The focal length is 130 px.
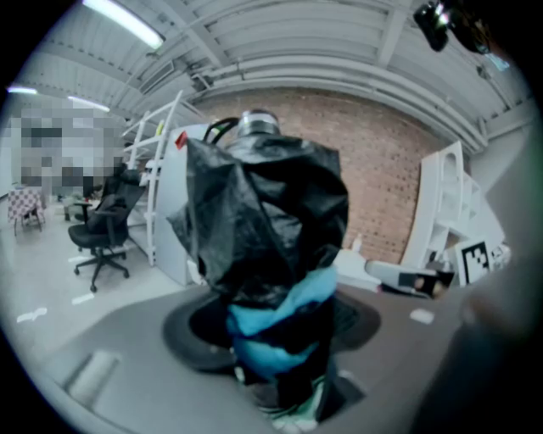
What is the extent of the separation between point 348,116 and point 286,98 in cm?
74.8

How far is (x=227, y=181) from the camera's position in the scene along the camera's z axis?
0.062 metres

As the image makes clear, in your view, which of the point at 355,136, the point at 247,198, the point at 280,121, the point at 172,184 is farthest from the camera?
the point at 280,121

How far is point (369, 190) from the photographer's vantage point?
106.4 cm

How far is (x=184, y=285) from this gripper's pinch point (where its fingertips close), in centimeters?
138.2

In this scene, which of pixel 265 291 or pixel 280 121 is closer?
pixel 265 291

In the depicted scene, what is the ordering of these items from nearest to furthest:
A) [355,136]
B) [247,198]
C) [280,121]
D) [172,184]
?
[247,198], [172,184], [355,136], [280,121]

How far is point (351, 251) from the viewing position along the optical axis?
42.33 inches

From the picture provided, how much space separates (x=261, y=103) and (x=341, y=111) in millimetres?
952

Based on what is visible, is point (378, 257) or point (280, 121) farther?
point (280, 121)

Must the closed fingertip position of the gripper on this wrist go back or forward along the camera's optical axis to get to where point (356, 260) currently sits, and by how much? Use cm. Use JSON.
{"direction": "forward", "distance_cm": 76.4}

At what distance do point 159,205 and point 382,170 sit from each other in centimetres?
224.4

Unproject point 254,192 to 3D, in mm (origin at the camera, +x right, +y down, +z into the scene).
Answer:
(-8, -12, 61)

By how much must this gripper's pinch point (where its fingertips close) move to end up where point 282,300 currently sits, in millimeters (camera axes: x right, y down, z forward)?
(-1, -5, -43)

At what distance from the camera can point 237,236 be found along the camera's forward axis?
0.062 m

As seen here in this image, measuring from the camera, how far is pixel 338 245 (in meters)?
0.081

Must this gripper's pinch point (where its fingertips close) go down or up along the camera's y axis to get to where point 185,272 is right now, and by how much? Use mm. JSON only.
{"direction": "down", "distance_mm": 459}

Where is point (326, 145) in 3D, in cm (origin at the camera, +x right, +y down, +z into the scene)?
(55.6, -73.1, 114.0)

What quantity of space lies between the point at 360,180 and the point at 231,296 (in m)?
1.414

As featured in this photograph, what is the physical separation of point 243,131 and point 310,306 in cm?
15.2

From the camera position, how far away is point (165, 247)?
40.76 inches

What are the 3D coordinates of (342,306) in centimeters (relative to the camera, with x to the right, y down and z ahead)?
(4.3, 5.5, 6.3)

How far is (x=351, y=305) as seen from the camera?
0.057 metres

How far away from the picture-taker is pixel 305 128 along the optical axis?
3.860ft

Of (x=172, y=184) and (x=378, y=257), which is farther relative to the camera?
(x=378, y=257)

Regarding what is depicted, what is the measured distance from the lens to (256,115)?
11.0cm

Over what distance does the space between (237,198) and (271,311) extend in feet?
0.221
